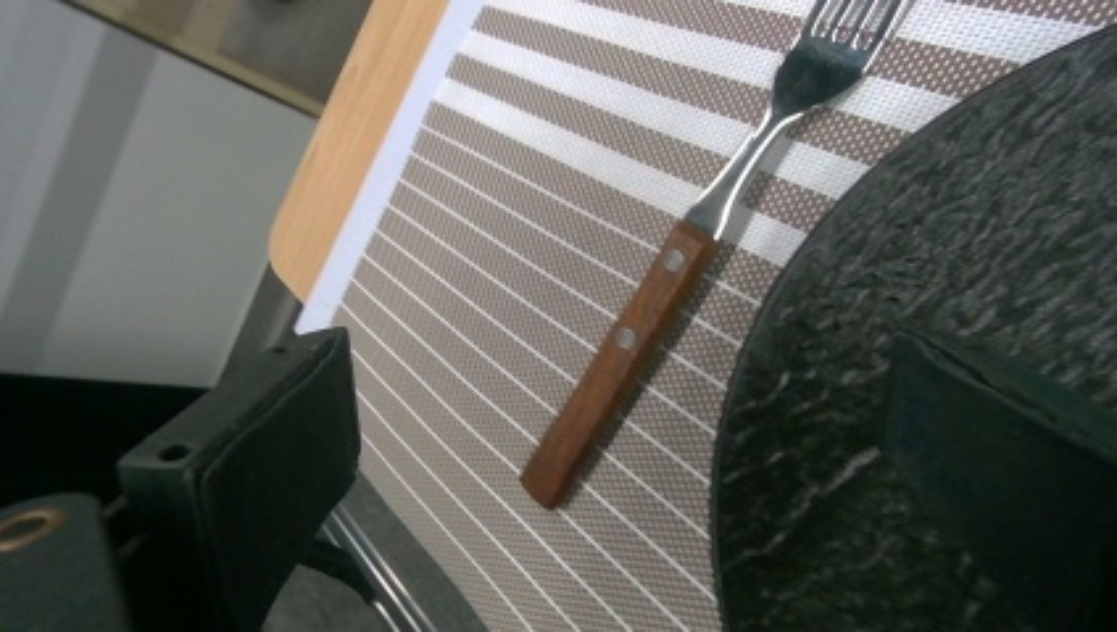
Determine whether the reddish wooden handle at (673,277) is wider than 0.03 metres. No.
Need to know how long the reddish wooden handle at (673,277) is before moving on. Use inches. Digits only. 3.9
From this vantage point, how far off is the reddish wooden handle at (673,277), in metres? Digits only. 0.163
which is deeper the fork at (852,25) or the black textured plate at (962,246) fork
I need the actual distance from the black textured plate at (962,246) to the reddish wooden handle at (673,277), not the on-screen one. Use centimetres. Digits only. 6.8
